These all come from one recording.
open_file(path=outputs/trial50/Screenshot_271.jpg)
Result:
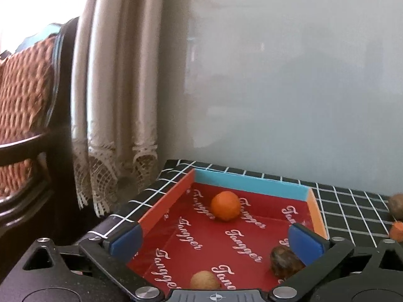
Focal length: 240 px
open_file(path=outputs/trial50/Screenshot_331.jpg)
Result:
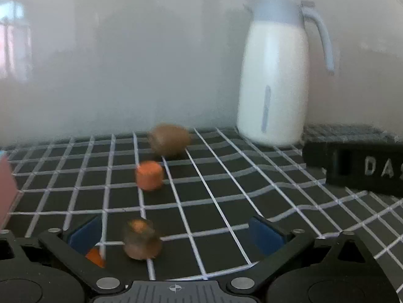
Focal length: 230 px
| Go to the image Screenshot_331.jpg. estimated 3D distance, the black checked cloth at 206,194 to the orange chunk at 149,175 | 7 cm |
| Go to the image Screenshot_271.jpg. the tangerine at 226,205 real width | 4 cm |
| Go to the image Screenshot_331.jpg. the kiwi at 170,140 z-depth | 32 cm |
